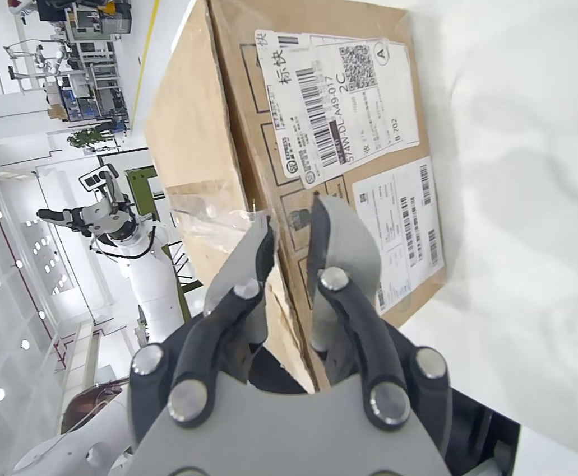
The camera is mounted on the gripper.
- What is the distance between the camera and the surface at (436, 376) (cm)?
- ~6.4 cm
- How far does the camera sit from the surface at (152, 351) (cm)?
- ~7.1 cm
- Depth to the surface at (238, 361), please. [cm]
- ~7.8 cm
